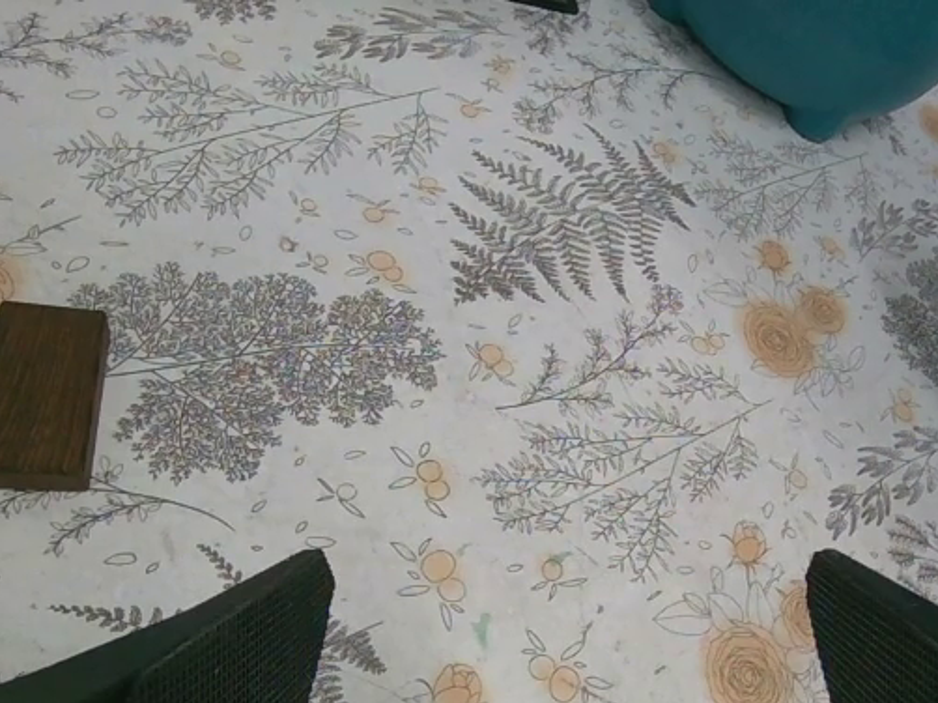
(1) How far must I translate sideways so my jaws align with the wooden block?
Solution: left by 6.4 inches
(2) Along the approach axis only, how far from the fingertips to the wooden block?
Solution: 2.9 inches
